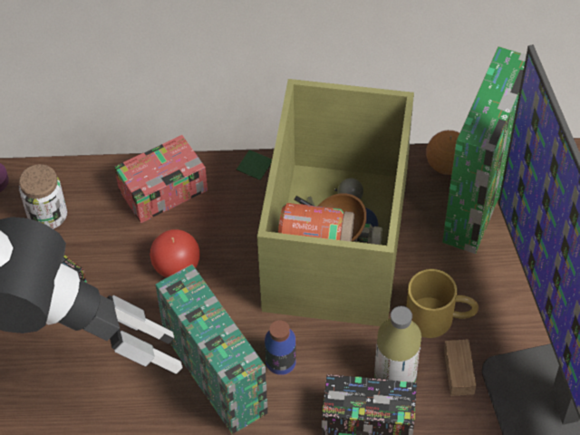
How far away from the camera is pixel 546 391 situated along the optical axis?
7.224 feet

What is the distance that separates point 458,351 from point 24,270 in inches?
28.56

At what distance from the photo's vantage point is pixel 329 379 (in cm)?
214.3

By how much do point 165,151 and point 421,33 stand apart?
4.193 feet

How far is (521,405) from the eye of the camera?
2190mm

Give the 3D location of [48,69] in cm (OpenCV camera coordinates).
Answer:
(-57.8, -35.5, 346.0)

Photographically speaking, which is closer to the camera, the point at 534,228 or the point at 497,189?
the point at 534,228

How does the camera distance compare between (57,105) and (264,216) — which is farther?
(57,105)

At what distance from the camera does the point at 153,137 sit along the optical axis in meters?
3.343

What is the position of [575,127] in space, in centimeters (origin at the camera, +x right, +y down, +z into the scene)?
(66.0, -20.9, 334.3)

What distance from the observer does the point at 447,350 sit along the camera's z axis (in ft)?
7.290

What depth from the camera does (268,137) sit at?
3.338 metres

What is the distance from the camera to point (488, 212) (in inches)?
92.01

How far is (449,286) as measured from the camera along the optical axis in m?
2.244

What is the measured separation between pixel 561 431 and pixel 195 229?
2.218 feet

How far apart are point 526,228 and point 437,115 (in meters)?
1.277
